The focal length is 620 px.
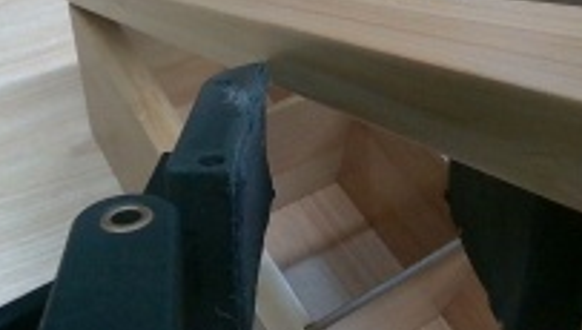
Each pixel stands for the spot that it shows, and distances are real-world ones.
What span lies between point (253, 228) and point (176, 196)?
0.01 m

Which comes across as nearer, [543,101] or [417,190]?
[543,101]

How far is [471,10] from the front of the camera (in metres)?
0.09

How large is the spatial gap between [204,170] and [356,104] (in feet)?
0.10

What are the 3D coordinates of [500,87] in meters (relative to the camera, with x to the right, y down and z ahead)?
(0.025, -0.009, 0.073)

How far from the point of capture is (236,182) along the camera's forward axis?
7.8 cm

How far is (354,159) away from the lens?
251 millimetres

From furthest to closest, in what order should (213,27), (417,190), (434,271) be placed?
1. (417,190)
2. (434,271)
3. (213,27)

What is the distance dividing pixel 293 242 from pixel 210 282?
17.6 centimetres

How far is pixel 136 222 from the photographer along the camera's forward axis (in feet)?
0.24

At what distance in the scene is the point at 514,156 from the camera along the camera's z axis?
7.6 cm

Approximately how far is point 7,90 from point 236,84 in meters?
0.23

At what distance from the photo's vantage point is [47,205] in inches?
10.19

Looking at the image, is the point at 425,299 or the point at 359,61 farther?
the point at 425,299

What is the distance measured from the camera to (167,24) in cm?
16.8

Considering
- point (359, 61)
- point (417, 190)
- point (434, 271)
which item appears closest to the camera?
point (359, 61)

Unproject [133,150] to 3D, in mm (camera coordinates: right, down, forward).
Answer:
(-55, -5, 220)

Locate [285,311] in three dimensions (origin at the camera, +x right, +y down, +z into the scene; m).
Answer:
(-0.001, 0.037, 0.163)

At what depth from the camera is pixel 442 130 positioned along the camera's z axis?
0.09 meters

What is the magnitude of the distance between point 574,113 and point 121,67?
169 mm

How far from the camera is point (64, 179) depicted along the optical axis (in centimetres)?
26.6

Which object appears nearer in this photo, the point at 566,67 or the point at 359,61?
the point at 566,67
